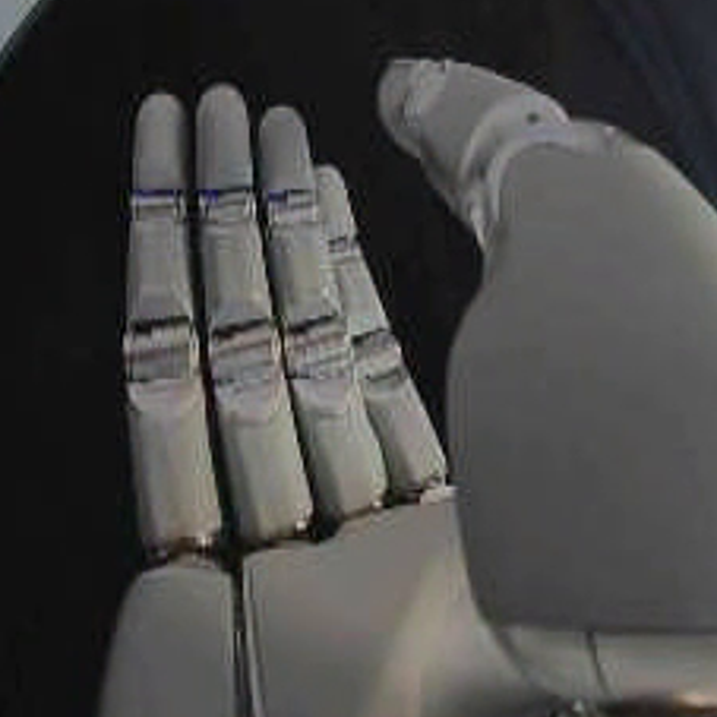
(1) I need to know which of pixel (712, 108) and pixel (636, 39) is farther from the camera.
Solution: Pixel (712, 108).
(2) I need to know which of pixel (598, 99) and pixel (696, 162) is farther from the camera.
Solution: Pixel (696, 162).
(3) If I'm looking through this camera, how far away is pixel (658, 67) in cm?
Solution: 72.7 centimetres.
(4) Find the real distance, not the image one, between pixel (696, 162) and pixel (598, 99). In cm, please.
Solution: 40.9 centimetres.
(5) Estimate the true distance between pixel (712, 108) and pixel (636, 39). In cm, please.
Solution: 38.2 centimetres.
